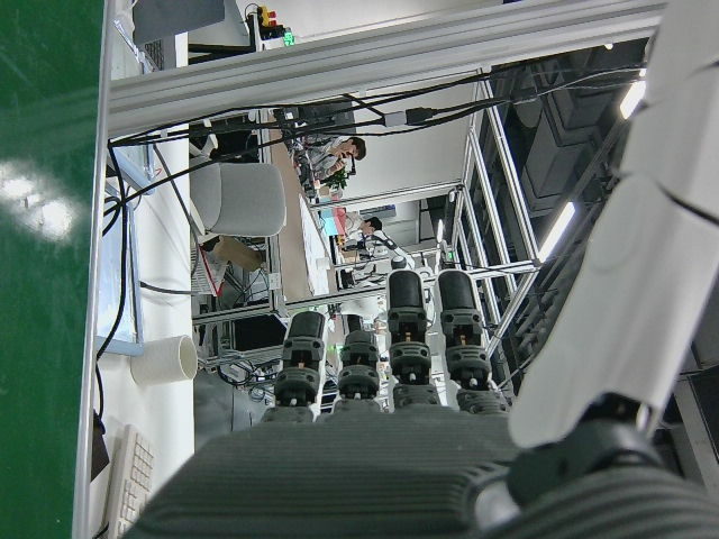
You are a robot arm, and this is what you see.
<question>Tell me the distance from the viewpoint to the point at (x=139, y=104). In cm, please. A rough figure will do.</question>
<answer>~60 cm.</answer>
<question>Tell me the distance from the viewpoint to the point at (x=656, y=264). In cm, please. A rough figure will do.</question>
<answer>~9 cm.</answer>
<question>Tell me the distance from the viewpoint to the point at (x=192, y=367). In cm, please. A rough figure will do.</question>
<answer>~100 cm.</answer>
